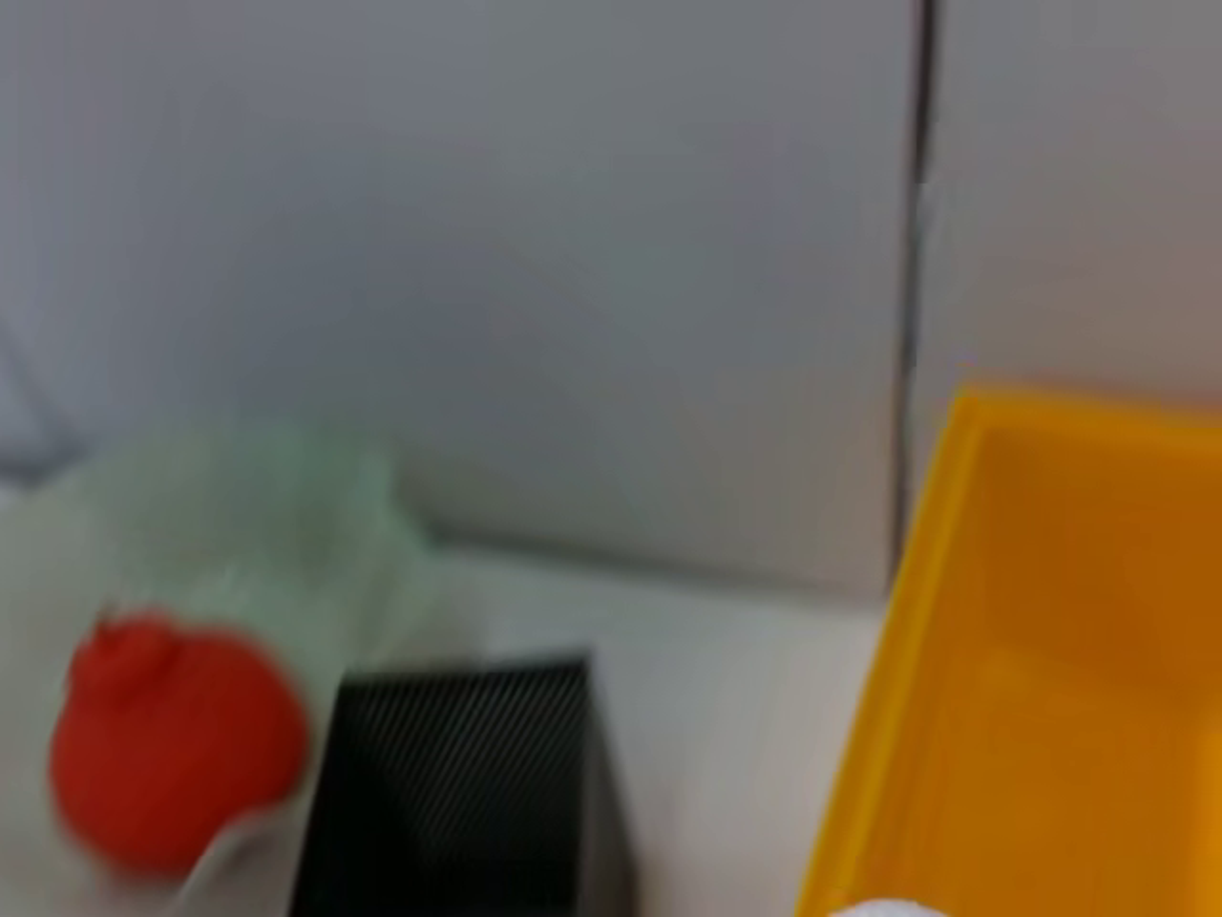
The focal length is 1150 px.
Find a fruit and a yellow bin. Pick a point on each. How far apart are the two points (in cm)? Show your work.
Fruit: at (170, 746), depth ≈ 38.7 cm
Yellow bin: at (1032, 650), depth ≈ 40.4 cm
Difference in the image plane ≈ 29.3 cm
Depth difference = 40.4 − 38.7 = 1.7 cm
Straight-line distance = √(difference in the image plane² + depth difference²) = √(29.3² + 1.7²) = 29.3 cm
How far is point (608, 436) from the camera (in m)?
0.438
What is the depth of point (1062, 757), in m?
0.385
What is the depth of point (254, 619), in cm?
48.2
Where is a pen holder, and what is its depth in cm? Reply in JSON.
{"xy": [457, 784], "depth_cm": 35.4}
